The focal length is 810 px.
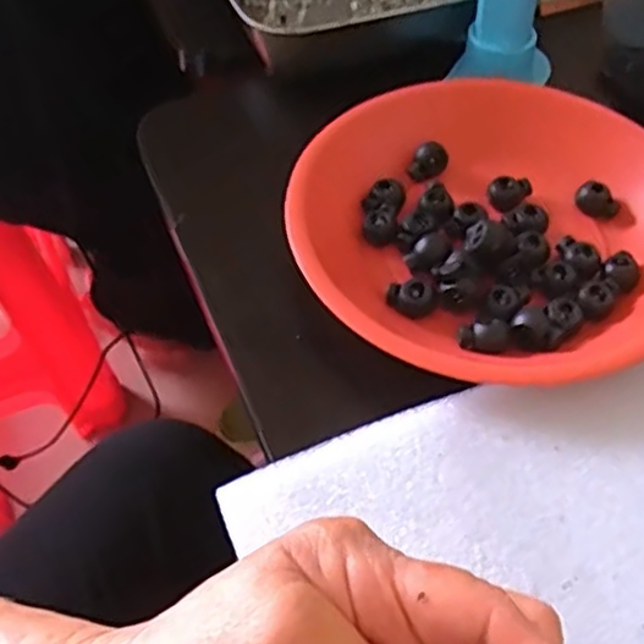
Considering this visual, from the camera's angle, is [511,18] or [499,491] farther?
[511,18]

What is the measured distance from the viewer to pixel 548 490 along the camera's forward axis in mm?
296

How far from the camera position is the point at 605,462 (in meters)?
0.30

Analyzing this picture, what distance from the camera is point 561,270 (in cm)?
36.5

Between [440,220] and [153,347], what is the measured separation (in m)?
0.92

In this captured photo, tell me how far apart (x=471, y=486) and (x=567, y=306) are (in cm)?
9.9

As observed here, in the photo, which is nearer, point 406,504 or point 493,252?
point 406,504

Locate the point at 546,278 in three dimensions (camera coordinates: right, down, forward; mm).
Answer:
(102, -20, 359)

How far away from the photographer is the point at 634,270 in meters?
0.36

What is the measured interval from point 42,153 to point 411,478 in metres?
0.59

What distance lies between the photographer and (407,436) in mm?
312

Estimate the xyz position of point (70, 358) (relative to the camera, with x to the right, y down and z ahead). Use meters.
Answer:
(-0.321, 0.047, 1.066)

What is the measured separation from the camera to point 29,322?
1030 mm

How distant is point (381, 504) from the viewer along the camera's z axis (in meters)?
0.29

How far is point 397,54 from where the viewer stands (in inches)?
18.68

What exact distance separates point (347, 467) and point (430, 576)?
3.58 inches

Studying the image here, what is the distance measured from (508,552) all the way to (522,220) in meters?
0.17

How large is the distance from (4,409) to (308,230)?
822 mm

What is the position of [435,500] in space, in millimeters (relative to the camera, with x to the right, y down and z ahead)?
(42, 65, 295)

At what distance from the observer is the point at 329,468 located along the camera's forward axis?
1.001ft

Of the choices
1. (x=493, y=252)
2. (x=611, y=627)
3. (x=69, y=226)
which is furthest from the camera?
(x=69, y=226)

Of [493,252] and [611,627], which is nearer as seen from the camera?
[611,627]

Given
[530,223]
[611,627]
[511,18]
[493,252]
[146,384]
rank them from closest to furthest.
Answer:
[611,627]
[493,252]
[530,223]
[511,18]
[146,384]
